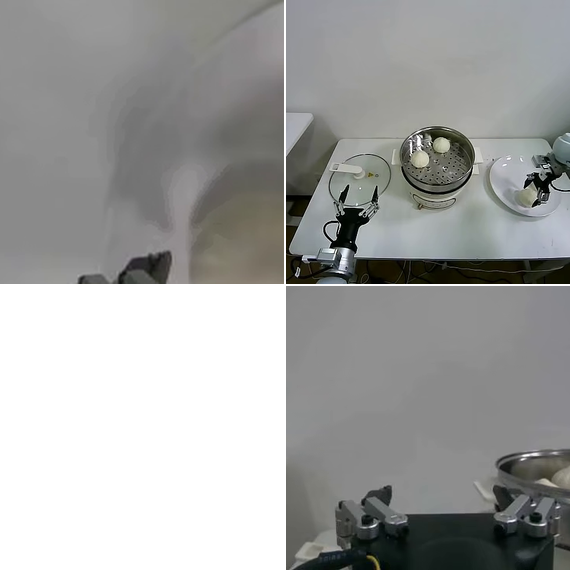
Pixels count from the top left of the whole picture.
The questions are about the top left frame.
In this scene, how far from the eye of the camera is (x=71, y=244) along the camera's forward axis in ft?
0.910

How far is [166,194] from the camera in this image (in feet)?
0.818

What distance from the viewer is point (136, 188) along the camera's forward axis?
0.815 feet

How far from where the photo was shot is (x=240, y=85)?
0.244 metres

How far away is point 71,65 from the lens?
0.954ft

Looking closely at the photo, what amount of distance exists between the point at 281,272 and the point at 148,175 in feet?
0.283

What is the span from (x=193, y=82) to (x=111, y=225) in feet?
0.284

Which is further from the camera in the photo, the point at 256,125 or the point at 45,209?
the point at 45,209

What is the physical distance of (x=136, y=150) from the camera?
24.7cm

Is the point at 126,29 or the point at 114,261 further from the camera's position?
the point at 126,29

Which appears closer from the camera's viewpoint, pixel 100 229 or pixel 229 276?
pixel 229 276

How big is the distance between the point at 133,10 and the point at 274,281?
0.580 ft

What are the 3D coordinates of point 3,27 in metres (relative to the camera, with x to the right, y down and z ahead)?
(-0.082, -0.070, 0.305)

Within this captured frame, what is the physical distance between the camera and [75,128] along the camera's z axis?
0.936ft

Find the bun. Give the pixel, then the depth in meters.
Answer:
(261, 247), 0.231 meters

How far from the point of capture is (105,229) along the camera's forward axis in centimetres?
24.9

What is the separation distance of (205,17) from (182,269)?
0.146 meters

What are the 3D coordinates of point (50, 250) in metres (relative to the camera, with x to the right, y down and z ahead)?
(-0.051, 0.063, 0.280)
